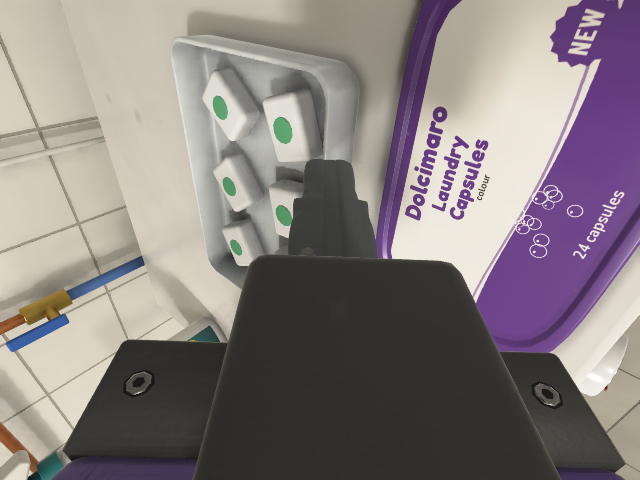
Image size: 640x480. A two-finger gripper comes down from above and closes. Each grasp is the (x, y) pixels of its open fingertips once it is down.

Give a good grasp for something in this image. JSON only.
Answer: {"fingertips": [[228, 151], [261, 210]]}

